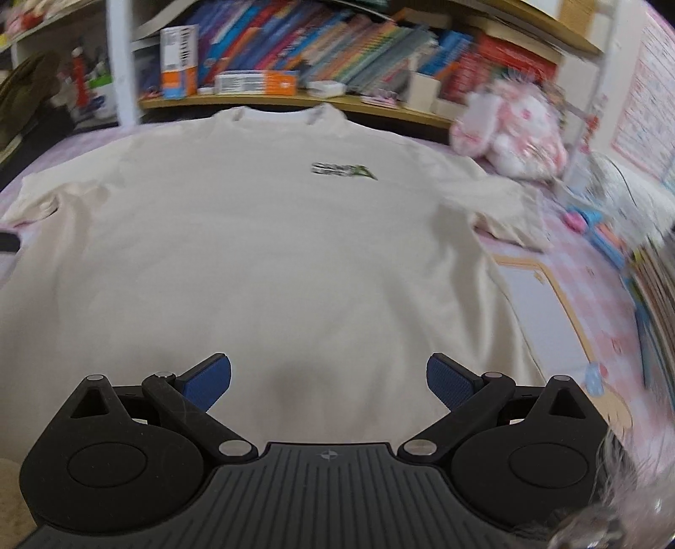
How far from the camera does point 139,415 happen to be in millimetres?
76

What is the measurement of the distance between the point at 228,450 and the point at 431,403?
15.7cm

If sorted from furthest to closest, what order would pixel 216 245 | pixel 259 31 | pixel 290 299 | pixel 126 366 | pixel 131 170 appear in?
pixel 259 31 → pixel 131 170 → pixel 216 245 → pixel 290 299 → pixel 126 366

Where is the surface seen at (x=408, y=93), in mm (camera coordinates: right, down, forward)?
(152, -345, 496)

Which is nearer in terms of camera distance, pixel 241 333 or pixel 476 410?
pixel 476 410

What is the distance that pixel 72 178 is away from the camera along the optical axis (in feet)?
1.08

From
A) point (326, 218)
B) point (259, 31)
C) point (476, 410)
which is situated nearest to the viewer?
point (476, 410)

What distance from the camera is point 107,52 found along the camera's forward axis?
48.4cm

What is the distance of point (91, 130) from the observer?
0.49 m

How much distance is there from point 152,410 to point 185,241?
208 millimetres

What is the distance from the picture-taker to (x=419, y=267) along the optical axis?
265 millimetres

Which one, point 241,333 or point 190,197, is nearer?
point 241,333

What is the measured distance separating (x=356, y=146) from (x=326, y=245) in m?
0.24

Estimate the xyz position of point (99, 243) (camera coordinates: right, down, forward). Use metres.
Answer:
(-0.218, -0.035, 0.243)

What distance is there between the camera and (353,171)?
0.37 meters

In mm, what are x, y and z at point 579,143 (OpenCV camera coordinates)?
(542, -291, 459)

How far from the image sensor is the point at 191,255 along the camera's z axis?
0.803 feet

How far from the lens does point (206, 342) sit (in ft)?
0.63

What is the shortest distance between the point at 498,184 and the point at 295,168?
306 mm

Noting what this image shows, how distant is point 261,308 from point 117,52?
1.838ft

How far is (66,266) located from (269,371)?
0.726 ft

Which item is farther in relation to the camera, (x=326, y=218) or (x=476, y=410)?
(x=326, y=218)

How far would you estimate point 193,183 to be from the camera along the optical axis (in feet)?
1.06
